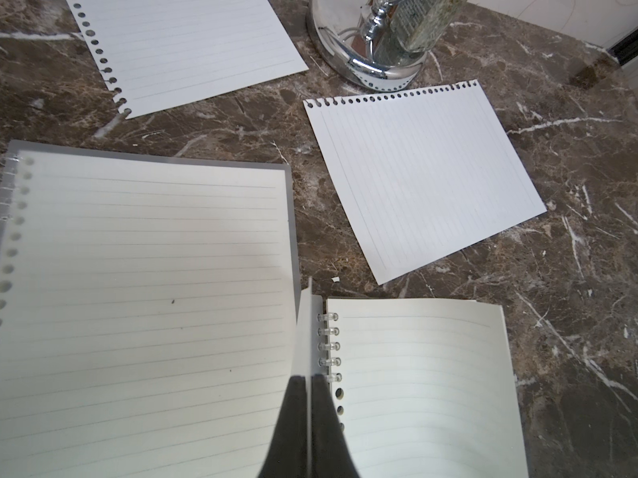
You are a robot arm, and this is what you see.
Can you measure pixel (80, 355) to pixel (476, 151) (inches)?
15.6 inches
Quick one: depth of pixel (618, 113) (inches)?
17.9 inches
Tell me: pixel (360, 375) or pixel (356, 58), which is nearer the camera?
pixel (360, 375)
